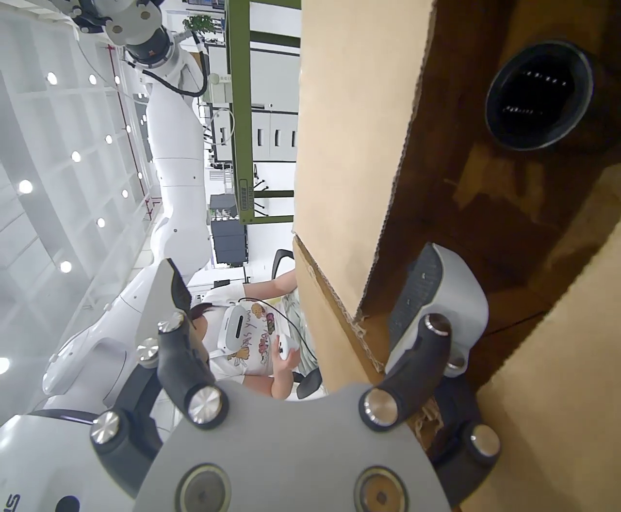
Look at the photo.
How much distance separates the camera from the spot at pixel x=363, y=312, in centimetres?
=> 14.6 centimetres
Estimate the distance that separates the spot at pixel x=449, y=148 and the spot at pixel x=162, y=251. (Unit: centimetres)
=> 45.2 centimetres
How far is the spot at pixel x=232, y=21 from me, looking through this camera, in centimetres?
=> 53.7 centimetres
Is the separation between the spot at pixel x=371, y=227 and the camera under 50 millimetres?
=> no
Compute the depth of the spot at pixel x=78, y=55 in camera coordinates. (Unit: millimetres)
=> 4296 millimetres
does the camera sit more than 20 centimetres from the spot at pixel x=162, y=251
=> yes
